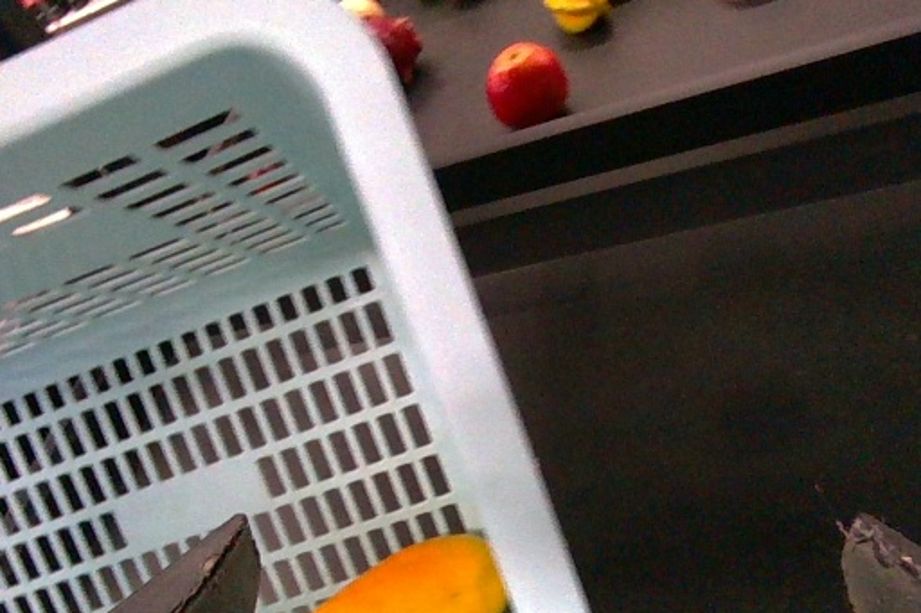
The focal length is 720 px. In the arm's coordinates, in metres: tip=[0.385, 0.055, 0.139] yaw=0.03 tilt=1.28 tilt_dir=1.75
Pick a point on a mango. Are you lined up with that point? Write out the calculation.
Mango: at (421, 610)
Going straight down, the gripper lands: below the picture
Offset right in the picture ≈ -0.118 m
Offset up in the picture ≈ 0.078 m
Picture right, in the arm's axes = (cos(yaw), sin(yaw)) = (cos(0.03), sin(0.03)) = (1.000, 0.030)
Picture up, in the arm's axes = (-sin(yaw), cos(yaw)) = (-0.030, 1.000)
Move = offset right · picture right + offset up · picture up = -0.118 · (1.000, 0.030) + 0.078 · (-0.030, 1.000) = (-0.120, 0.074) m
Goal = tip + move = (0.385, 0.055) + (-0.120, 0.074) = (0.265, 0.129) m
Distance to move = √((-0.120)² + 0.074²) = 0.141 m
Lined up (within 0.02 m)? 0.141 ≥ 0.02, so no
